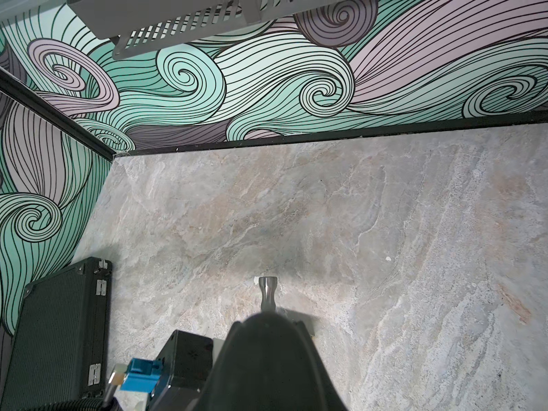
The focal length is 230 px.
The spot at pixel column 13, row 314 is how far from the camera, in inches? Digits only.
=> 21.8
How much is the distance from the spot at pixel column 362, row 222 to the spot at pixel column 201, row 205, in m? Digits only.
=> 0.375
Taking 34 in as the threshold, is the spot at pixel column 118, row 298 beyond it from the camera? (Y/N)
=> N
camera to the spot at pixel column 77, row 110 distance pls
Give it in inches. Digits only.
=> 24.3
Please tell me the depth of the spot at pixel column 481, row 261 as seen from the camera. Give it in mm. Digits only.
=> 390
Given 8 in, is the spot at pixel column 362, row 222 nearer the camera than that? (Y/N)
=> N
